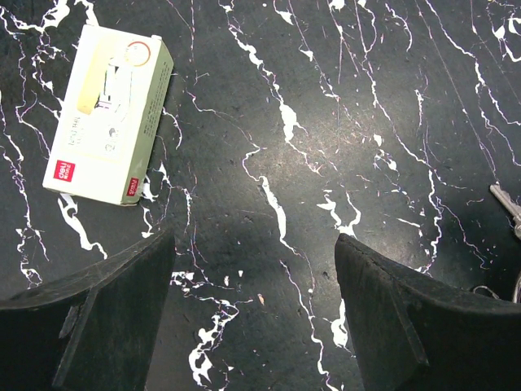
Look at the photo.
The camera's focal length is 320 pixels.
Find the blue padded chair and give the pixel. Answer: I can't answer that: there isn't a blue padded chair in the photo.
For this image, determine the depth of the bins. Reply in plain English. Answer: This photo doesn't show any bins.
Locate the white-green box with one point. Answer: column 110, row 114
